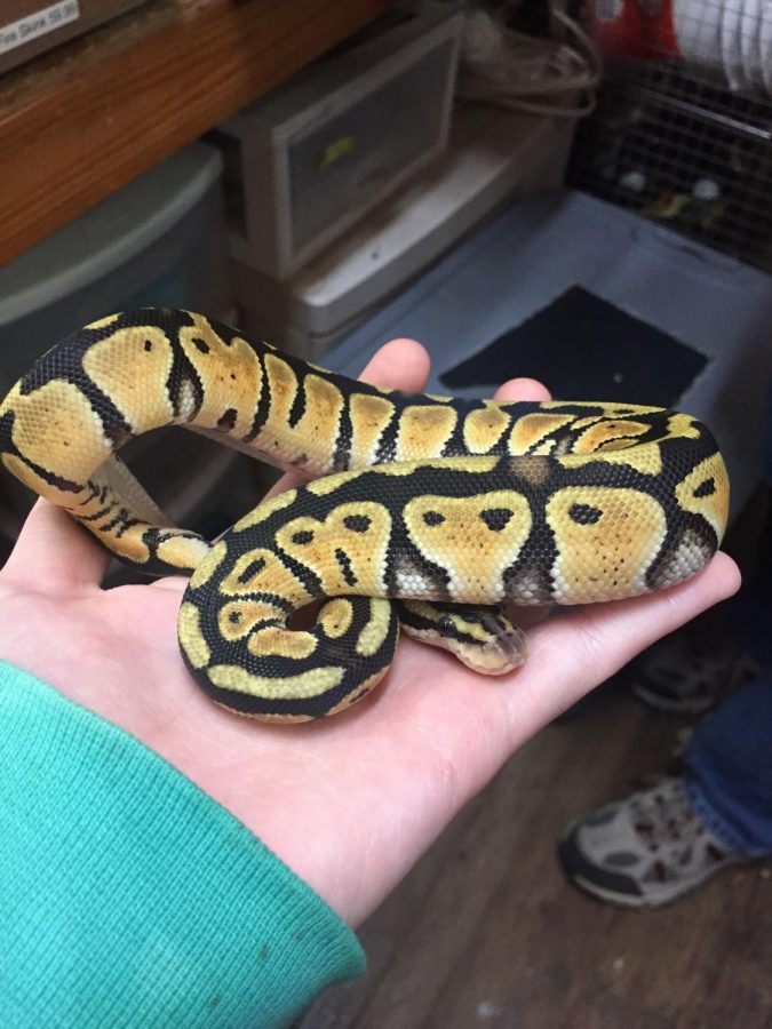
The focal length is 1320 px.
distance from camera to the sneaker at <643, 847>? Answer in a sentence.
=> The sneaker at <643, 847> has a depth from the camera of 154.9 centimeters.
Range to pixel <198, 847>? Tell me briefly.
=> From the lens, pixel <198, 847> is about 102.9 centimeters away.
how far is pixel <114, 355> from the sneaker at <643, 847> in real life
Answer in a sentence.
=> The sneaker at <643, 847> and pixel <114, 355> sit about 85.1 centimeters from each other.
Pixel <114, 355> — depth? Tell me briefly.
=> Measured from the camera, pixel <114, 355> is 116.3 centimeters away.
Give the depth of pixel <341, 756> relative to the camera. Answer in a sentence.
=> In this image, the depth of pixel <341, 756> is roughly 113.6 centimeters.
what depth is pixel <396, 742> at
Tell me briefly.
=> The picture puts pixel <396, 742> at a depth of 114.7 centimeters.
